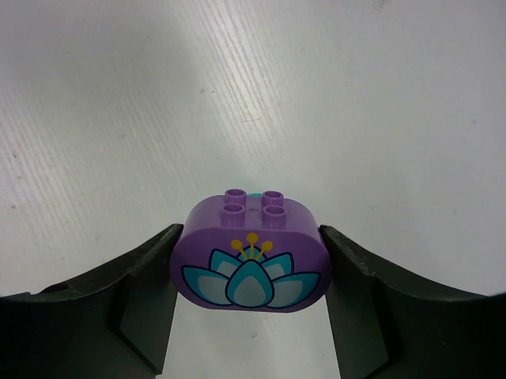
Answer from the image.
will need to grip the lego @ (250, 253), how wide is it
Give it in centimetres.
Approx. 5.7 centimetres
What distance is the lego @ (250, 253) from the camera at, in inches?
Approx. 4.6 inches
